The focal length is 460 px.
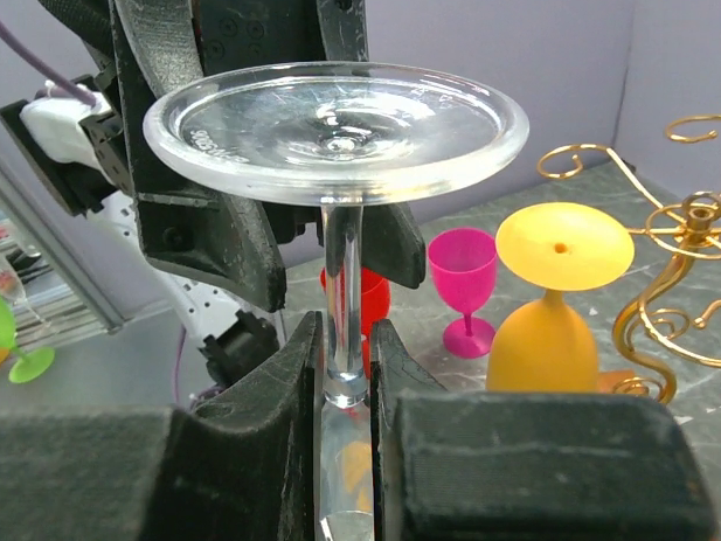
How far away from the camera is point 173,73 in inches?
5.93

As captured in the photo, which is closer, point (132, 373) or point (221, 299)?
point (221, 299)

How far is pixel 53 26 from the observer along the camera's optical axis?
0.584 meters

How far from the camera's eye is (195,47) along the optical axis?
15.8 cm

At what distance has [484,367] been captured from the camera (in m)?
0.610

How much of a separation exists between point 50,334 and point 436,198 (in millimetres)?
759

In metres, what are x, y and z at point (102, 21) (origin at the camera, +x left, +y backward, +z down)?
(0.116, -0.207, -0.112)

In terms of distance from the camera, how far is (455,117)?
0.095 m

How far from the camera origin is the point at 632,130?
858 millimetres

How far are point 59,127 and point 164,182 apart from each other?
0.315m

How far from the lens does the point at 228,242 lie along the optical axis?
0.149 m

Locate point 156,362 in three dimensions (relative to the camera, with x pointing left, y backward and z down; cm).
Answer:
(32.9, -74.4, 14.8)

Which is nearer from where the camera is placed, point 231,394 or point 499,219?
point 231,394

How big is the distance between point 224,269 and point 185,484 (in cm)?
12.2

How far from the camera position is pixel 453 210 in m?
0.903

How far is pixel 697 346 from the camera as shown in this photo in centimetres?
56.6

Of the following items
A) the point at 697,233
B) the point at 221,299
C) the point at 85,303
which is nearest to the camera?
the point at 697,233

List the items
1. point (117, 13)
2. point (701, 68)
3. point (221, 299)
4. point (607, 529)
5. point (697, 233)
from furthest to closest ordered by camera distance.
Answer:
point (701, 68) > point (221, 299) > point (697, 233) > point (117, 13) > point (607, 529)

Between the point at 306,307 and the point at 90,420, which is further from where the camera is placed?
the point at 306,307

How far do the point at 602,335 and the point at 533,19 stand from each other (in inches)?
19.94

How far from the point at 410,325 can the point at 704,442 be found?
1.240ft

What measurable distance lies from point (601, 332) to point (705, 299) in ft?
0.509

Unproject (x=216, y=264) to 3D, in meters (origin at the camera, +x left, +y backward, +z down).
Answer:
(0.050, -0.162, -0.002)
